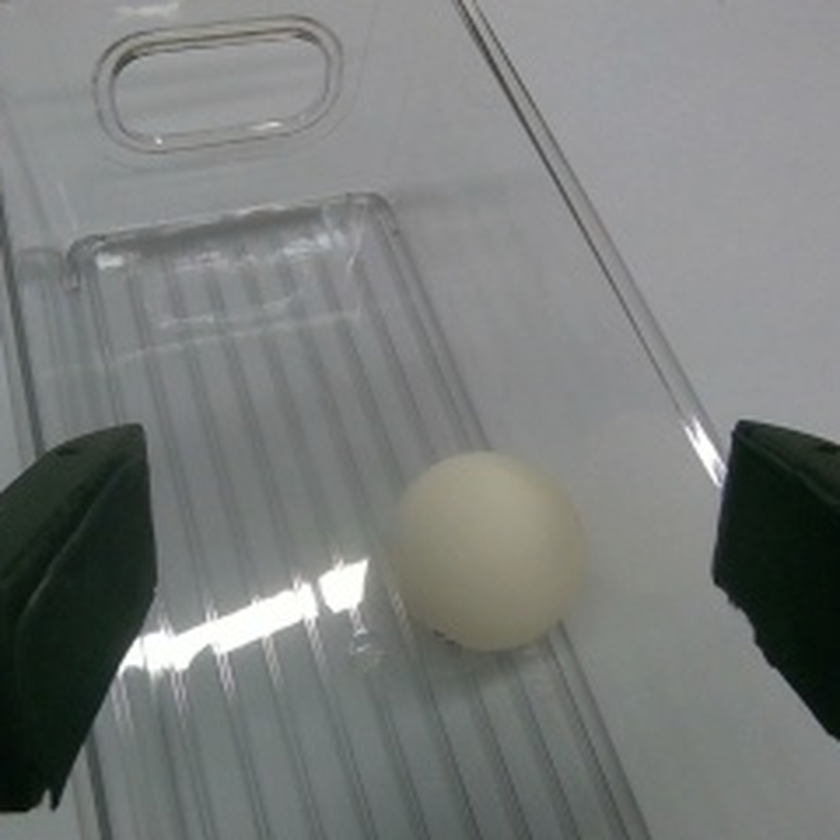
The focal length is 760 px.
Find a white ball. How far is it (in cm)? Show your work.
Position in the image: (484, 547)
Opposite edges: (401, 508), (576, 596)
Size in the image = √((576 − 401)² + (596 − 508)²) = 196 px
Real size ≈ 3.9 cm
Distance = focal length × real size / size in the image = 760 × 3.9 / 196 = 15.1 cm
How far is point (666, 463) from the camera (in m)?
0.20
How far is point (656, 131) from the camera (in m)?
0.25
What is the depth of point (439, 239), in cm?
22.1
